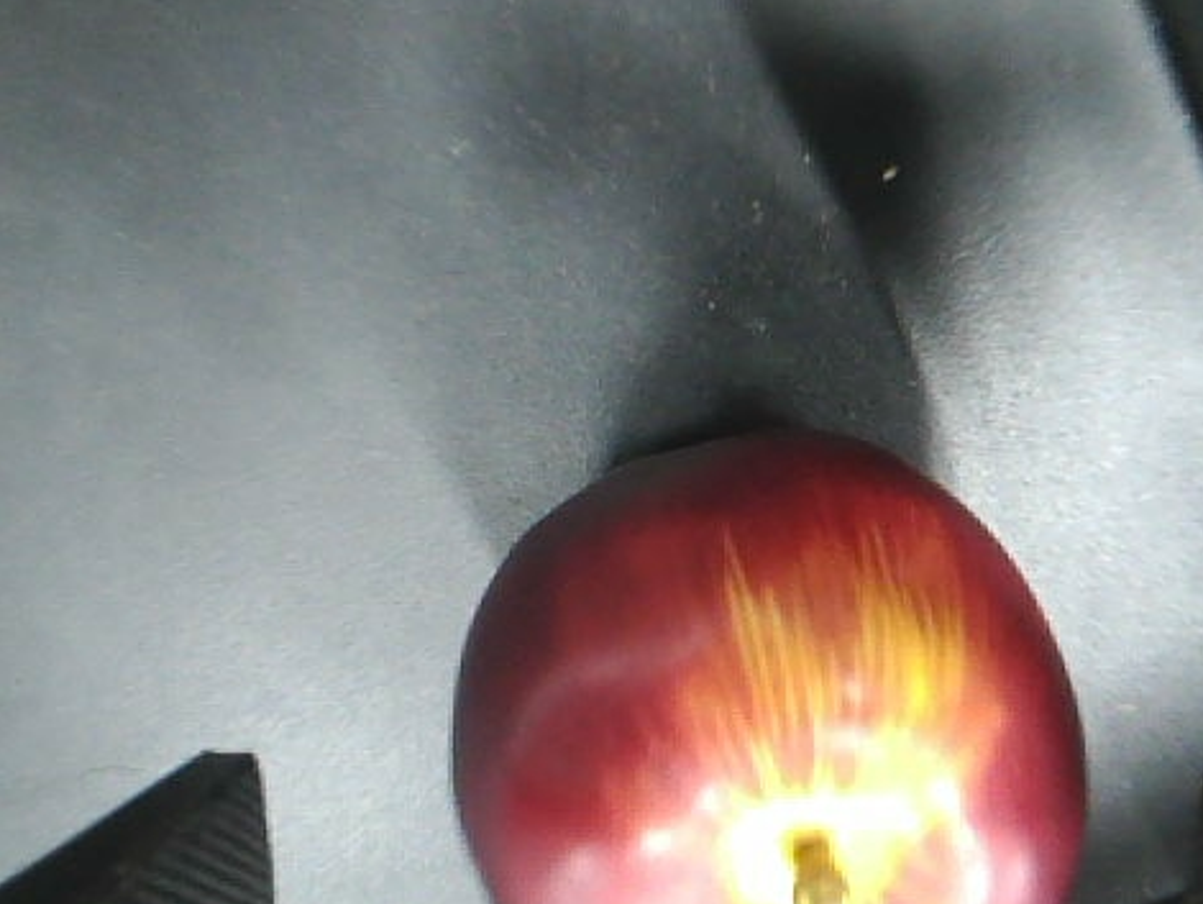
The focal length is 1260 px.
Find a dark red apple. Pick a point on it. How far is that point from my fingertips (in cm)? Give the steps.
Where the fingertips would meet: pixel (736, 837), depth ≈ 12.0 cm
Dark red apple: pixel (774, 759), depth ≈ 12.1 cm
Ahead = object depth - fingertip depth = 12.1 - 12.0 = 0.1 cm
Right of the fingertips ≈ 0.4 cm
Down from the fingertips ≈ -0.7 cm
Straight-line distance = √(ahead² + right² + down²) = √(0.1² + 0.4² + (-0.7)²) = 0.8 cm
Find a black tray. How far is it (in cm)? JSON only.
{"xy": [295, 336], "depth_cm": 17.6}
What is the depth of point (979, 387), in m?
0.178
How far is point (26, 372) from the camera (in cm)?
18.1
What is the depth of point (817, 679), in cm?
12.0
